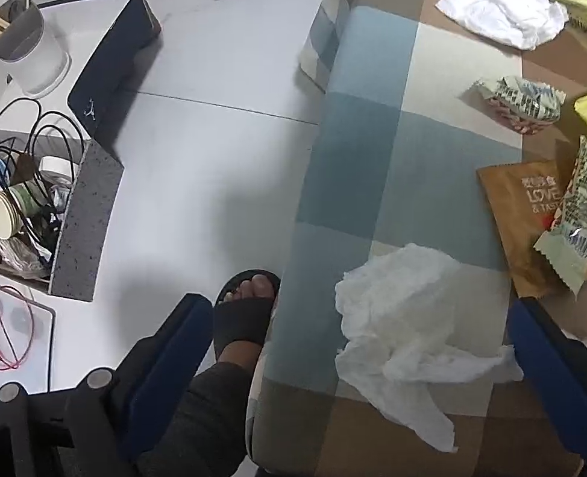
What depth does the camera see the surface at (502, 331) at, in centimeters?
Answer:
13.1 centimeters
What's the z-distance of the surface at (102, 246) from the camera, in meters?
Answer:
0.592 meters
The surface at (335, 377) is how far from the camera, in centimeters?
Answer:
13.1 centimeters
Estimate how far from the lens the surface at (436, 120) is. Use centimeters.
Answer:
15.3 centimeters
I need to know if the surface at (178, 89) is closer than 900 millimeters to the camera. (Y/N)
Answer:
Y
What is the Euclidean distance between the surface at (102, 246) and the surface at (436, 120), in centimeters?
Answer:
59.9 centimeters
